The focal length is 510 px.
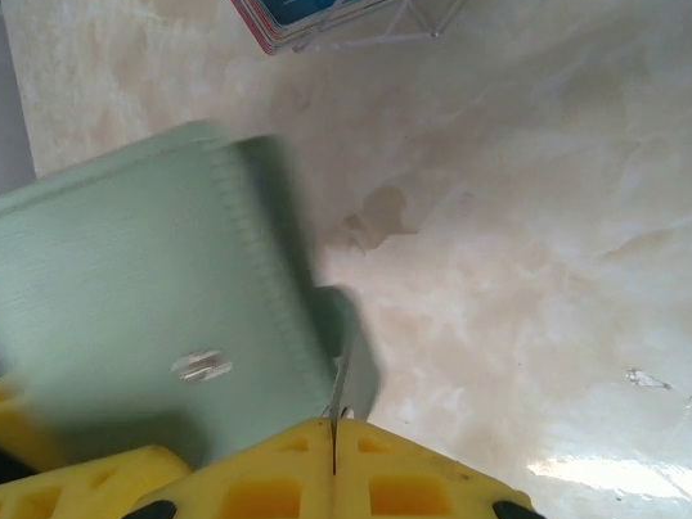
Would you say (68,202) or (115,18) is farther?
(115,18)

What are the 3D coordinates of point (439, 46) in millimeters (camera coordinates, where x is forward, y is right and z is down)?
(213, 39, -90)

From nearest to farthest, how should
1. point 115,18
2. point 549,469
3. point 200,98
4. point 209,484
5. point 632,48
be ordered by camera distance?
1. point 209,484
2. point 632,48
3. point 549,469
4. point 200,98
5. point 115,18

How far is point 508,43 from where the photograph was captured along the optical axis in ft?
0.63

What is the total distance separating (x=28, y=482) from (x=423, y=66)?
202mm

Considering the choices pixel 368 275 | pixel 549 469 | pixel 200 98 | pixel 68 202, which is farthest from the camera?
pixel 200 98

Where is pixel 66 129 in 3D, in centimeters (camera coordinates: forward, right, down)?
(52.0, -29.4, -13.7)

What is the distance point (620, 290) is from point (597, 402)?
43 millimetres

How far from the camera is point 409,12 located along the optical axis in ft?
0.72

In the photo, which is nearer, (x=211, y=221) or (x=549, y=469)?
(x=211, y=221)

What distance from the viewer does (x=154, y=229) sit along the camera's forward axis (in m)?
0.11

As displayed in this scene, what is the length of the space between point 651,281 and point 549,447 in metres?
0.08

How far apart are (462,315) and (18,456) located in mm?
169

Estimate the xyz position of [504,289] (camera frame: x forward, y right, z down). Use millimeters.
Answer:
(208, 65, 12)

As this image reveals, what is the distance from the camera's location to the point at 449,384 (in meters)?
0.23

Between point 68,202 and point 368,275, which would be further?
point 368,275

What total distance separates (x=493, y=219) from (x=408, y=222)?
43 millimetres

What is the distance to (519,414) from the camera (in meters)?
0.21

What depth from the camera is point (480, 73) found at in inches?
7.97

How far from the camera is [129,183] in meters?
0.10

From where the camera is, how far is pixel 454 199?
8.60 inches

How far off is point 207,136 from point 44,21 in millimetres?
562

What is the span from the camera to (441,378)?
235 millimetres
